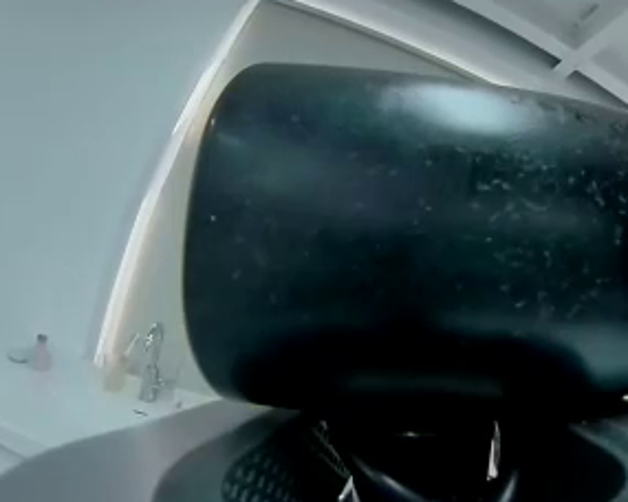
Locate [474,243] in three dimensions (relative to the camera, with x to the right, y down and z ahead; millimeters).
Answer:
(27, -1, 52)

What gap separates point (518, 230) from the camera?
5.0cm

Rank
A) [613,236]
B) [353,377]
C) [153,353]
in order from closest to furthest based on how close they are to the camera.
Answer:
[613,236] → [353,377] → [153,353]

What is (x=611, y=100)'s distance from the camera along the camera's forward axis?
1.50 meters

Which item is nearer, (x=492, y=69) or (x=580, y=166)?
(x=580, y=166)

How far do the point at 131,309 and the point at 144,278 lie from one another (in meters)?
0.13

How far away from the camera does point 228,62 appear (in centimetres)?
146.9

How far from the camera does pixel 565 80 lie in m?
1.49

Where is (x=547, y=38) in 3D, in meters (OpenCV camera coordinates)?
(1.194, -1.173, 1.276)

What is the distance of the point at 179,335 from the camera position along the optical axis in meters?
1.32

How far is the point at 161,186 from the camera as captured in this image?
1363mm

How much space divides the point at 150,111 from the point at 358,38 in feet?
3.53

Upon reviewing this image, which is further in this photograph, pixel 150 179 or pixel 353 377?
pixel 150 179

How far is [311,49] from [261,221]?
177.4cm

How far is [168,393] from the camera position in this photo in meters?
1.13

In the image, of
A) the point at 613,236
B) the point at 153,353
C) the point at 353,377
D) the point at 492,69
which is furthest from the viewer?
the point at 492,69

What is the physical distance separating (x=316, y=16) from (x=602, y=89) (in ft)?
6.37

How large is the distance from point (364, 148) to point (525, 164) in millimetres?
30

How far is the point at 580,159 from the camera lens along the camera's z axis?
4.9cm

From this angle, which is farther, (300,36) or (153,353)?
(300,36)

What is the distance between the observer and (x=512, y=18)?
1.26m

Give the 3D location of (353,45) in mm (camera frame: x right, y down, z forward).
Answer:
(153, -1074, 1559)

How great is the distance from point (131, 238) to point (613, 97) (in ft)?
9.47
